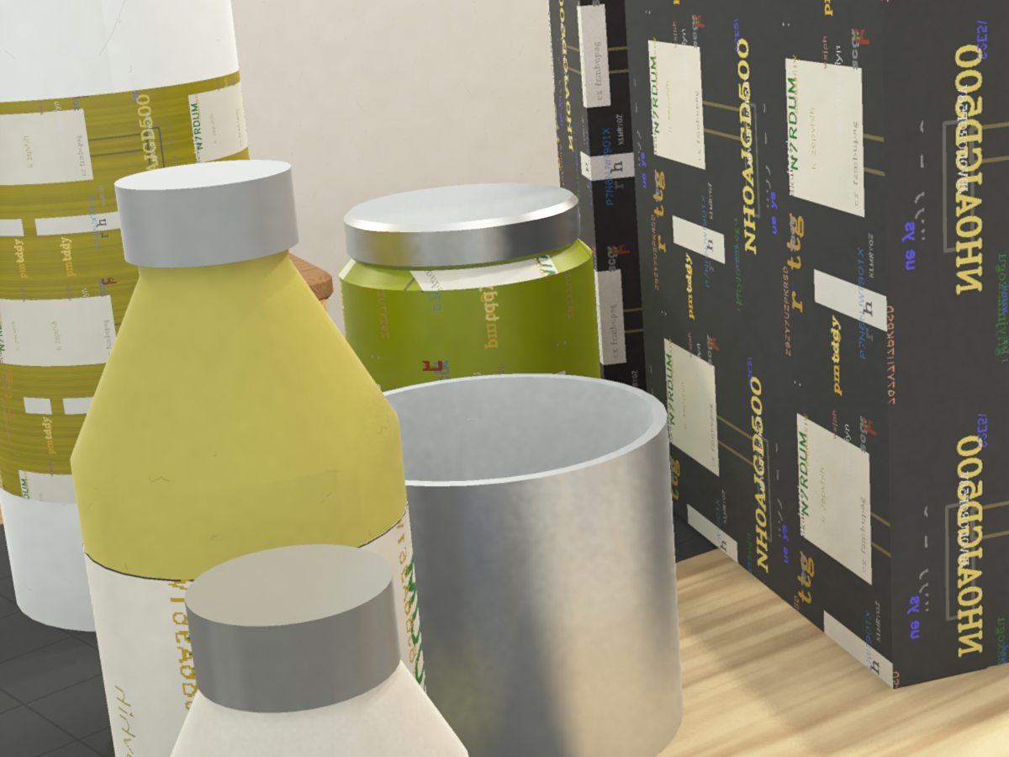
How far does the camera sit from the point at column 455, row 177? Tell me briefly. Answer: About 125.5 inches.
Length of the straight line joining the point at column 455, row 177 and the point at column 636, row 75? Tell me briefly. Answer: 105.8 inches or so.
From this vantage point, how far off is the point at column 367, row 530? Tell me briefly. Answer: Roughly 11.2 inches.
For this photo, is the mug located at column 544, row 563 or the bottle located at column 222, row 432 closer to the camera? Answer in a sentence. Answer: That's the bottle.
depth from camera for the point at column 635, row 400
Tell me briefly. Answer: Looks like 16.3 inches.
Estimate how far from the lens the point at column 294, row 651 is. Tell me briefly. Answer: Close to 9.0 inches.
